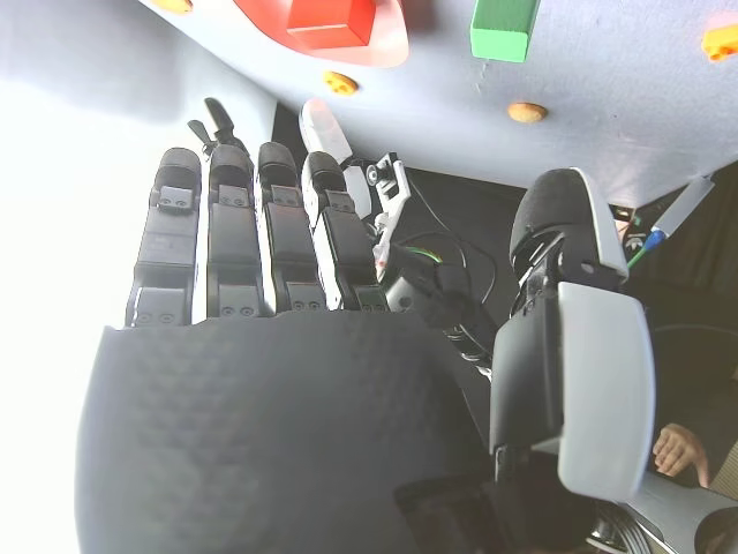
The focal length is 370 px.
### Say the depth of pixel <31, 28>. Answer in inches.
14.9 in.

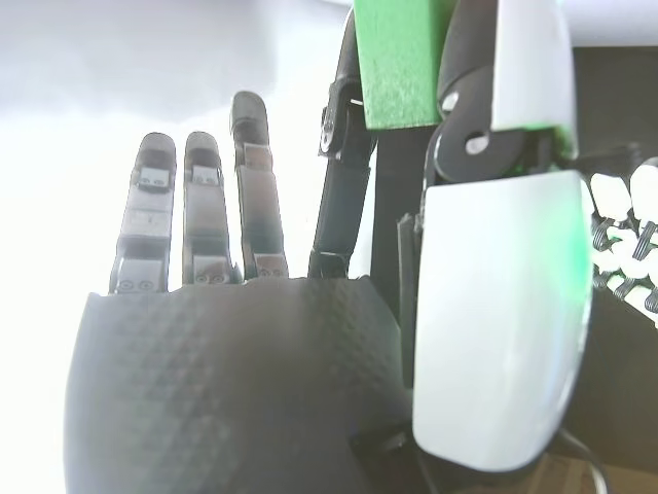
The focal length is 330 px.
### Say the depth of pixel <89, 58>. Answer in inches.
13.2 in.

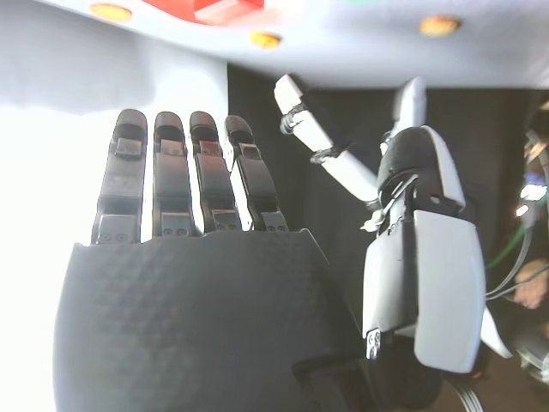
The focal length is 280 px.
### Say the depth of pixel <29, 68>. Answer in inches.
15.6 in.

